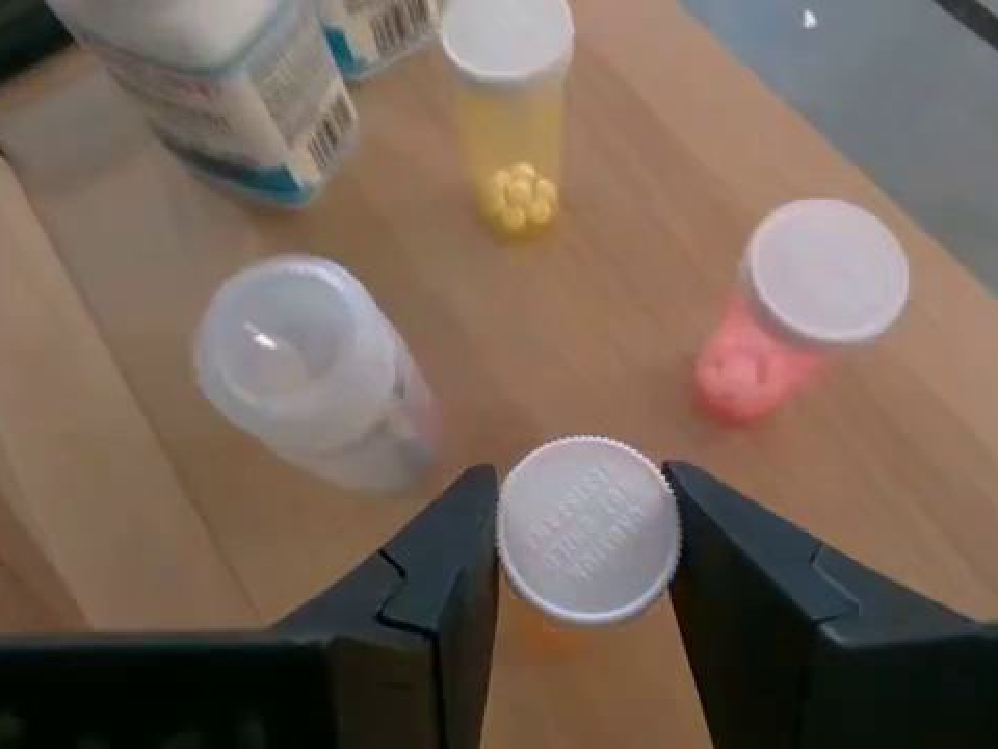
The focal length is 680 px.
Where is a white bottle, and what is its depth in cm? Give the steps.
Location: (308, 373)
Edge pixels: (263, 440), (386, 317)
Span in pixels = sqrt((386 - 263)^2 + (440 - 317)^2) = 174 px
True span: about 3.0 cm
Depth = focal length * true span / span in pixels = 680 * 3.0 / 174 = 11.7 cm
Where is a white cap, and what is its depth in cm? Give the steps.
Location: (585, 512)
Edge pixels: (588, 437), (588, 625)
Span in pixels = 625 - 437 = 188 px
True span: about 2.5 cm
Depth = focal length * true span / span in pixels = 680 * 2.5 / 188 = 9.0 cm
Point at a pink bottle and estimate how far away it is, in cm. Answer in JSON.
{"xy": [822, 294], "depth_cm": 11.1}
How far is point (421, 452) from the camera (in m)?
0.16
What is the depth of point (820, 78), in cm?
140.9
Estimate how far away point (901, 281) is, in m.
0.11
